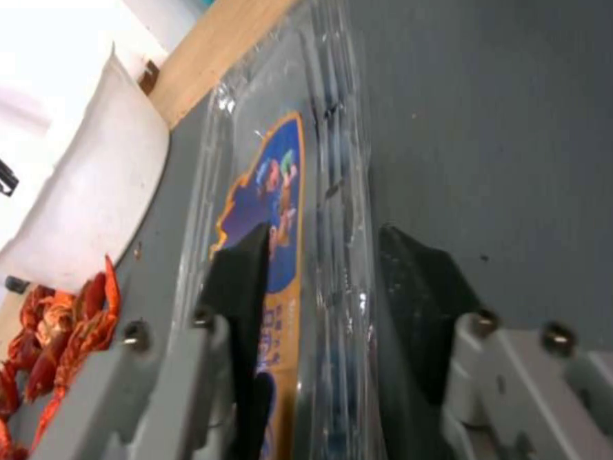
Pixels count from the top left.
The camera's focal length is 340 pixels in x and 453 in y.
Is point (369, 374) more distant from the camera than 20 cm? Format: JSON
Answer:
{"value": false}
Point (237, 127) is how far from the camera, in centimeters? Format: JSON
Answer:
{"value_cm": 28.2}
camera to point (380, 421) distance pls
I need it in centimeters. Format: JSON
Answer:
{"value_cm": 12.2}
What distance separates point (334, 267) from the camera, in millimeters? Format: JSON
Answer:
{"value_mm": 156}
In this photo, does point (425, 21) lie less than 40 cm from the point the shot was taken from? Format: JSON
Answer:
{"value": true}
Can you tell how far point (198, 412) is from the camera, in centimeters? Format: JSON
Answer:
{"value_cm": 7.0}
